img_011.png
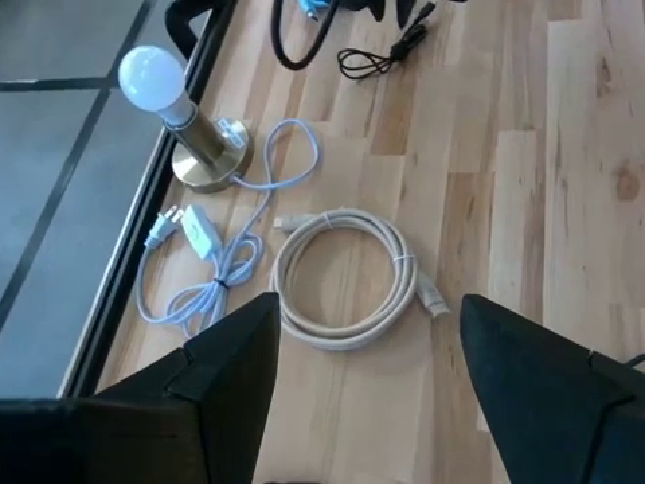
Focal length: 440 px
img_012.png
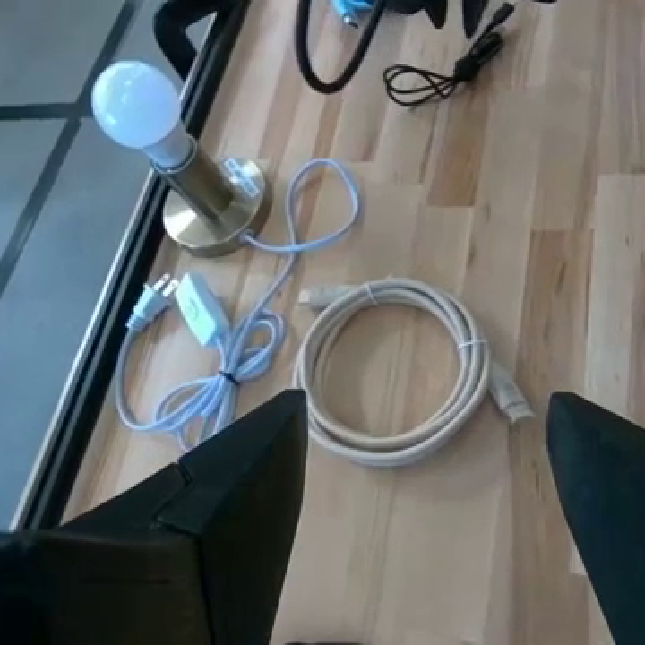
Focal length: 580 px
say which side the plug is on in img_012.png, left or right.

left

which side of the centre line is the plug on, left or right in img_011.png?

left

